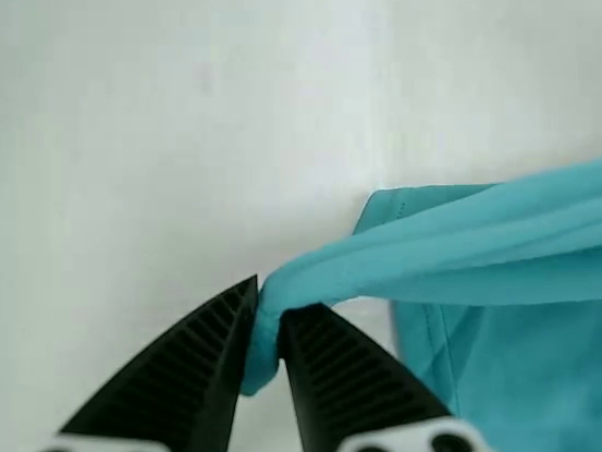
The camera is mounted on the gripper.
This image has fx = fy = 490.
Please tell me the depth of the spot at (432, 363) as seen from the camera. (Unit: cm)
20.5 cm.

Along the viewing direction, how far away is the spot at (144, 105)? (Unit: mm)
Estimated at 332 mm.

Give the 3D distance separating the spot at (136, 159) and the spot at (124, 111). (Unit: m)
Somewhere around 0.043 m.

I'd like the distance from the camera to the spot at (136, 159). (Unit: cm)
Approximately 31.9 cm.

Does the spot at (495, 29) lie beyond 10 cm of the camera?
Yes.

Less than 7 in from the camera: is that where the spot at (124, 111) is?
No.

